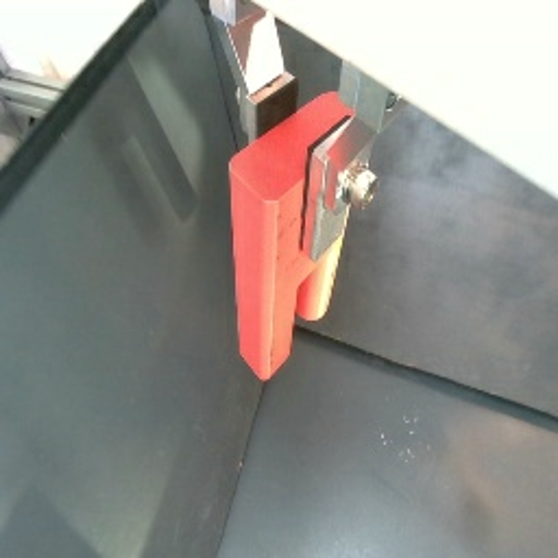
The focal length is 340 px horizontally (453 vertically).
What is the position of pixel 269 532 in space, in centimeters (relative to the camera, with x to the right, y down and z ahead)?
(-0.2, 14.7, 26.3)

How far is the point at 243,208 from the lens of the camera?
131 mm

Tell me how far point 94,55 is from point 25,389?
0.727ft

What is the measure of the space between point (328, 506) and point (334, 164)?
0.230 metres

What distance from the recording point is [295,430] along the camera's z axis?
296mm

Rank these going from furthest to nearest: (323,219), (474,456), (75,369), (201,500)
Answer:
(474,456)
(201,500)
(75,369)
(323,219)

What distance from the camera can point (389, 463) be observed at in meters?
0.281

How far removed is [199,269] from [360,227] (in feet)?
0.464

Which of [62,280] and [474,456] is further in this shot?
[474,456]

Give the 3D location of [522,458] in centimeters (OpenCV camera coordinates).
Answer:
(20.5, 10.9, 27.8)

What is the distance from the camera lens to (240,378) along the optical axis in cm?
28.9

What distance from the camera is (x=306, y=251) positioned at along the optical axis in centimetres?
14.2

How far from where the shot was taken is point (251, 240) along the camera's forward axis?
13.6 centimetres

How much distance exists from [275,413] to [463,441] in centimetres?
15.9

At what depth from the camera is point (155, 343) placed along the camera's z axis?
0.242m

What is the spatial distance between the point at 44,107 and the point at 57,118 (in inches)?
15.22

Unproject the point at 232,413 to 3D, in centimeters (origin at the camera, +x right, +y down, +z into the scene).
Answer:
(-3.3, 8.0, 27.8)

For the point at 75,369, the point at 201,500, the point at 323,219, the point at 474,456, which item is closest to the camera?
the point at 323,219

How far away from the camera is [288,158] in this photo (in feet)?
0.429

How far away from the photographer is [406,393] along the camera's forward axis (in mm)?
305

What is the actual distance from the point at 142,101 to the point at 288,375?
0.698ft

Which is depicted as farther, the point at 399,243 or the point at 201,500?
the point at 399,243

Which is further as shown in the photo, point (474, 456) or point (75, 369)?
point (474, 456)
